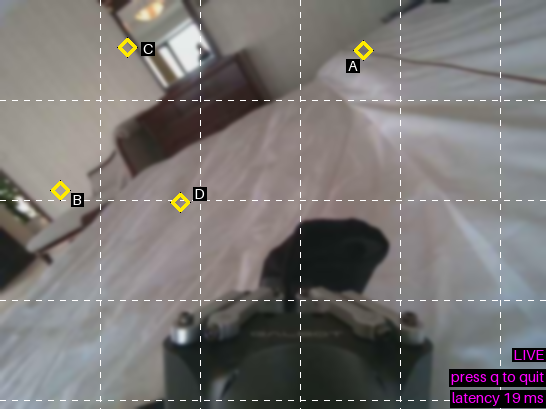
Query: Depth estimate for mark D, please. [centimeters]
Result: 101.0 cm
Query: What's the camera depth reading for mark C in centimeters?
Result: 329.4 cm
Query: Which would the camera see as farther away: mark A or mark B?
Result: Mark B
